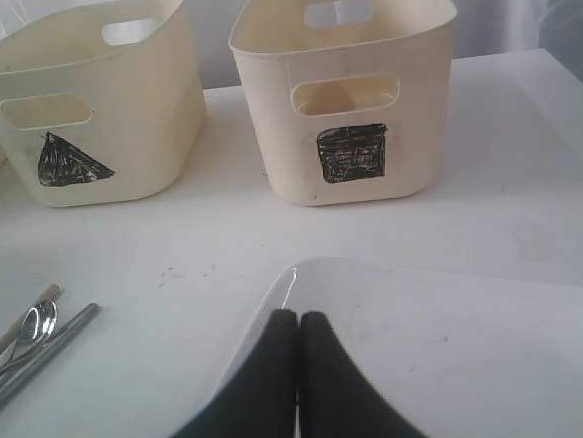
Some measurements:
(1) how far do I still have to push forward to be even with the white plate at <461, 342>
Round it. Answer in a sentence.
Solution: Moving straight along its axis, the tool tip reaches the level of the white plate at <461, 342> after 0.17 metres.
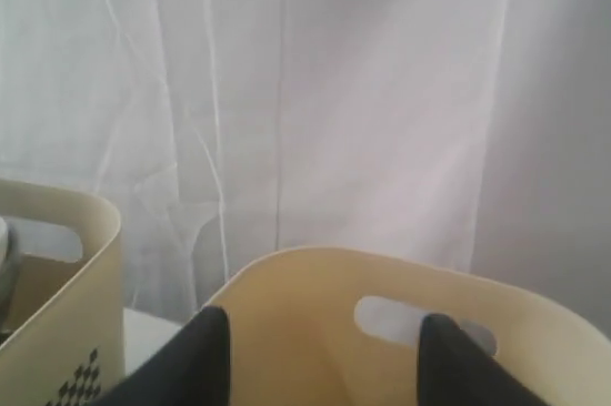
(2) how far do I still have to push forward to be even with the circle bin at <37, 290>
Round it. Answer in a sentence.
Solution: Moving straight along its axis, the tool tip reaches the level of the circle bin at <37, 290> after 0.19 metres.
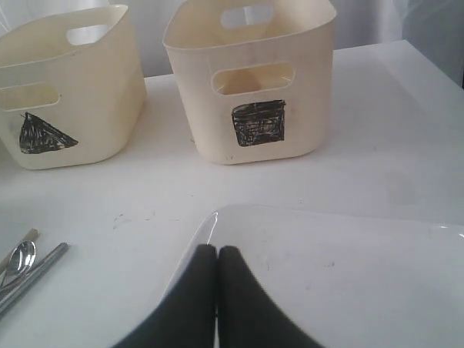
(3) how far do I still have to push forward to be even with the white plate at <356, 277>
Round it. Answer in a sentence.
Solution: Moving straight along its axis, the tool tip reaches the level of the white plate at <356, 277> after 0.16 metres.
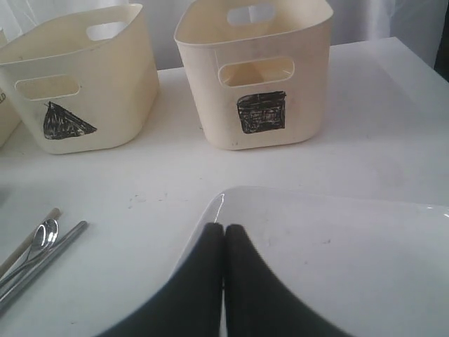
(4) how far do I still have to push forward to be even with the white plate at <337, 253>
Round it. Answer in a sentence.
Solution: Moving straight along its axis, the tool tip reaches the level of the white plate at <337, 253> after 0.16 metres.
